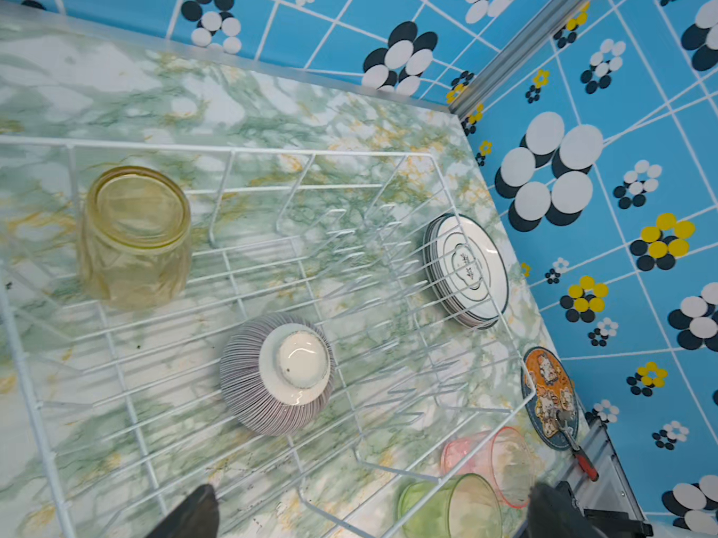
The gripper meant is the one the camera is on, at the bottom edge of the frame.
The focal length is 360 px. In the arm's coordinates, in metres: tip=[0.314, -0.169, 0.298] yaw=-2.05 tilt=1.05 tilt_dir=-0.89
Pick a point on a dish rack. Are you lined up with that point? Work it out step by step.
Dish rack: at (308, 222)
Spot straight below the gripper: (173, 492)
Gap right in the image ≈ 0.098 m
Gap up in the image ≈ 0.297 m
Image right, in the arm's axes = (cos(yaw), sin(yaw)) = (cos(-2.05), sin(-2.05)) = (-0.461, -0.887)
Image up, in the arm's axes = (-sin(yaw), cos(yaw)) = (0.887, -0.461)
Move = gap right * image right + gap up * image up = 0.098 * (-0.461, -0.887) + 0.297 * (0.887, -0.461) = (0.218, -0.224) m
New position = tip + move = (0.314, -0.169) + (0.218, -0.224) = (0.532, -0.393) m
Distance to move = sqrt(0.218^2 + (-0.224)^2) = 0.313 m
Lined up (within 0.02 m)? 0.313 >= 0.02, so no
